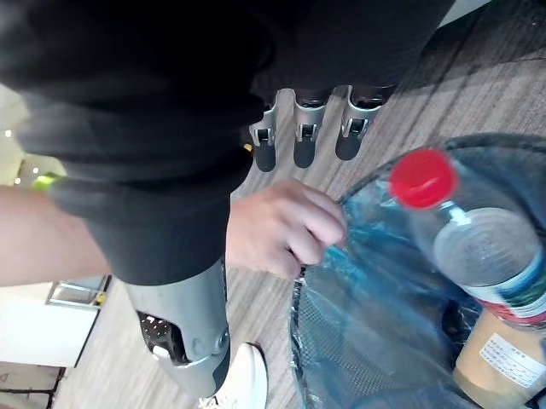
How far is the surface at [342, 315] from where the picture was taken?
Roughly 27.4 cm.
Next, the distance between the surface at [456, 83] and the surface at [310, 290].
Roughly 42.9 cm.
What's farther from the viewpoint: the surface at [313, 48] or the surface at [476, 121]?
The surface at [476, 121].
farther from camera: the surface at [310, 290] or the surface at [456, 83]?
The surface at [456, 83].
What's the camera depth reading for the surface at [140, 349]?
Roughly 124.6 cm.
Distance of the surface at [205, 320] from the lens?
Roughly 7.2 cm.
